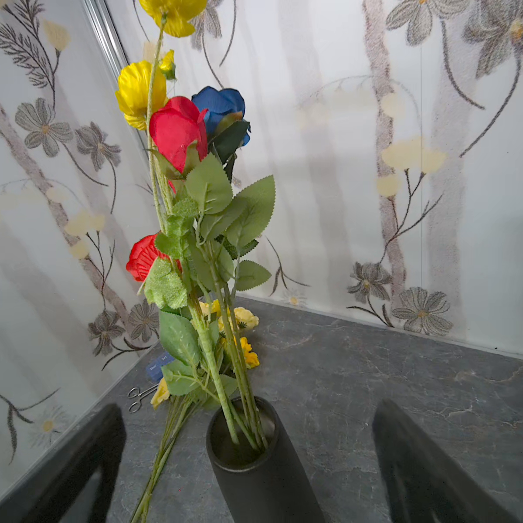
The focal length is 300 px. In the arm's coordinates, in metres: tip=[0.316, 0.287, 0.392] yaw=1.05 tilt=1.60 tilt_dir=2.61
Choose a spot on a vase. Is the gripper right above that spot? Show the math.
Vase: pixel (264, 483)
Going straight down, the gripper lands: below the picture
Gap right in the picture ≈ -0.039 m
Gap up in the picture ≈ 0.090 m
Picture right, in the arm's axes = (cos(yaw), sin(yaw)) = (cos(1.05), sin(1.05)) = (0.498, 0.867)
Picture up, in the arm's axes = (-sin(yaw), cos(yaw)) = (-0.867, 0.498)
Move = gap right * picture right + gap up * picture up = -0.039 * (0.498, 0.867) + 0.090 * (-0.867, 0.498) = (-0.097, 0.011) m
Goal = tip + move = (0.316, 0.287) + (-0.097, 0.011) = (0.219, 0.298) m
Distance to move = sqrt((-0.097)^2 + 0.011^2) = 0.098 m
Lined up (within 0.02 m)? 0.098 >= 0.02, so no
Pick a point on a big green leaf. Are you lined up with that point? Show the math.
Big green leaf: pixel (206, 186)
Going straight down, the gripper lands: below the picture
Gap right in the picture ≈ -0.016 m
Gap up in the picture ≈ 0.149 m
Picture right, in the arm's axes = (cos(yaw), sin(yaw)) = (cos(1.05), sin(1.05)) = (0.498, 0.867)
Picture up, in the arm's axes = (-sin(yaw), cos(yaw)) = (-0.867, 0.498)
Move = gap right * picture right + gap up * picture up = -0.016 * (0.498, 0.867) + 0.149 * (-0.867, 0.498) = (-0.137, 0.060) m
Goal = tip + move = (0.316, 0.287) + (-0.137, 0.060) = (0.179, 0.347) m
Distance to move = sqrt((-0.137)^2 + 0.060^2) = 0.150 m
Lined up (within 0.02 m)? 0.150 >= 0.02, so no
